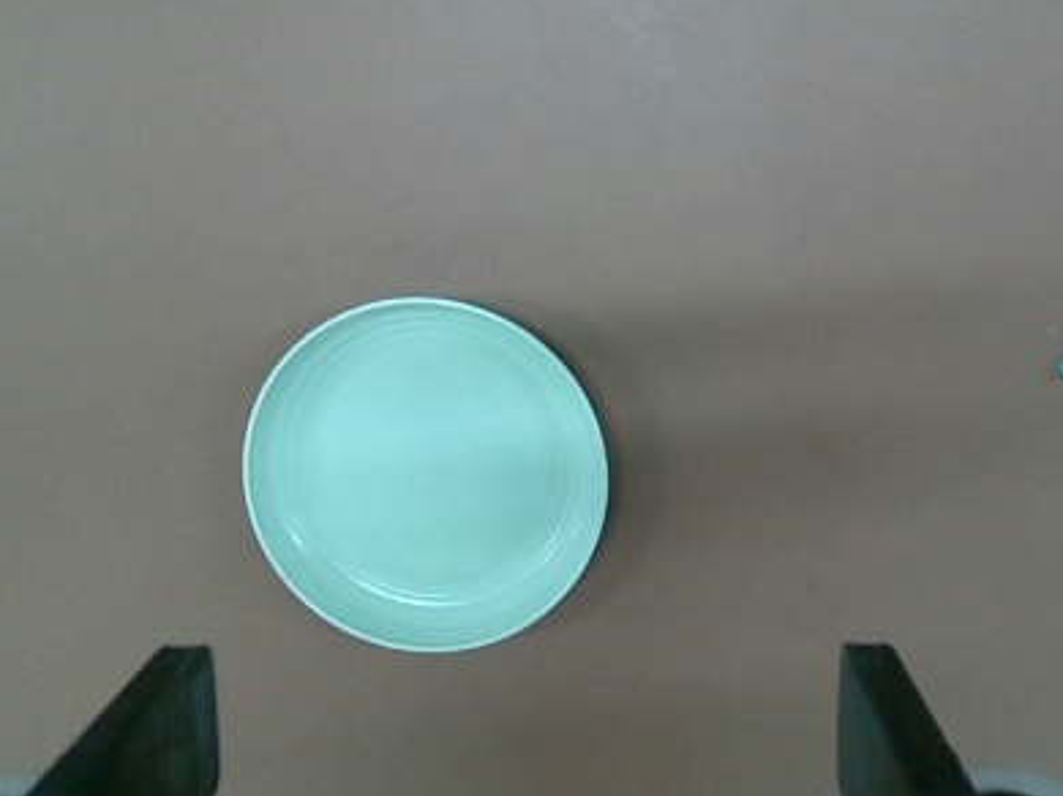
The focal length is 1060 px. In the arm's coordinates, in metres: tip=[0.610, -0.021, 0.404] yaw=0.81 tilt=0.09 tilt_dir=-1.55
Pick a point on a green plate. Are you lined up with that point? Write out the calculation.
Green plate: at (421, 445)
Spot straight below the gripper: (629, 264)
Offset right in the image ~ -0.117 m
Offset up in the image ~ -0.099 m
Image right, in the arm's axes = (cos(yaw), sin(yaw)) = (cos(0.81), sin(0.81)) = (0.689, 0.724)
Image up, in the arm's axes = (-sin(yaw), cos(yaw)) = (-0.724, 0.689)
Move = offset right * image right + offset up * image up = -0.117 * (0.689, 0.724) + (-0.099) * (-0.724, 0.689) = (-0.009, -0.153) m
Target = tip + move = (0.610, -0.021) + (-0.009, -0.153) = (0.601, -0.174) m
Distance to move = sqrt((-0.009)**2 + (-0.153)**2) = 0.153 m
Lined up (within 0.02 m)? 0.153 >= 0.02, so no
